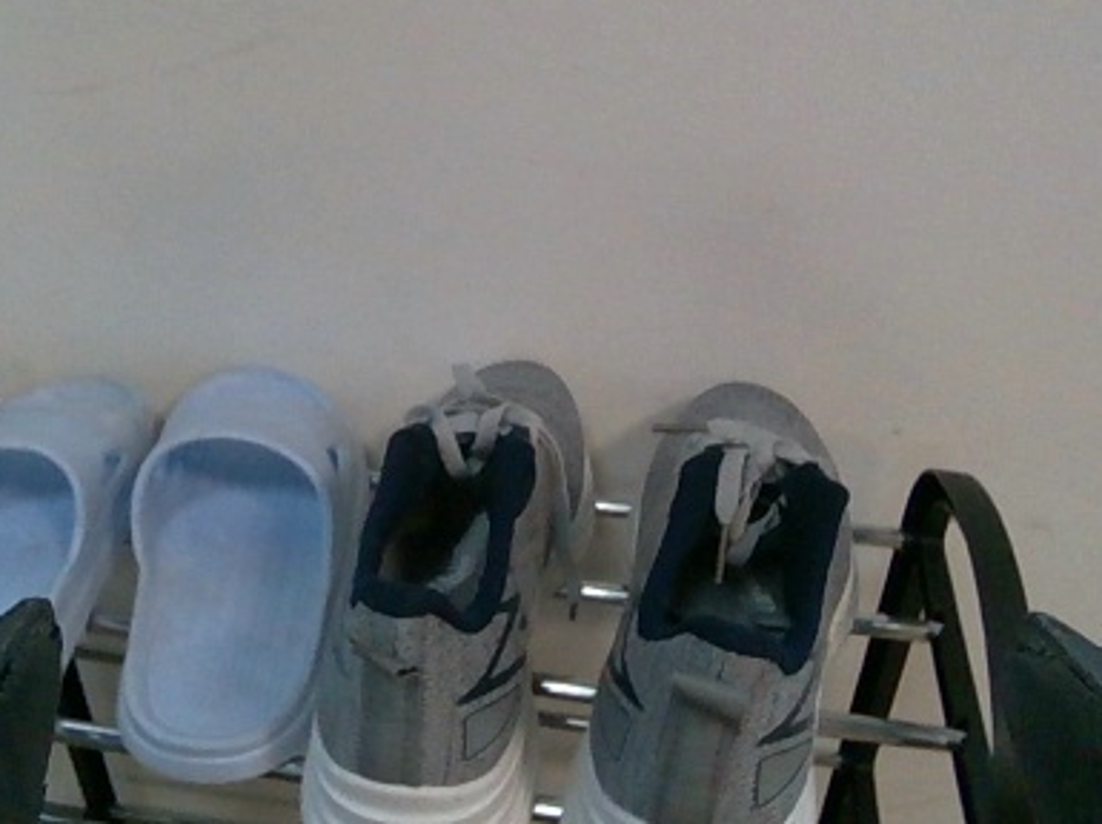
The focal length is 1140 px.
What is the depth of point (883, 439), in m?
0.56
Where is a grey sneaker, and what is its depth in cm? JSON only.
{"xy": [691, 802], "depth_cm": 35.8}
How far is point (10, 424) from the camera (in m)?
0.53
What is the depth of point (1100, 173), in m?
0.49
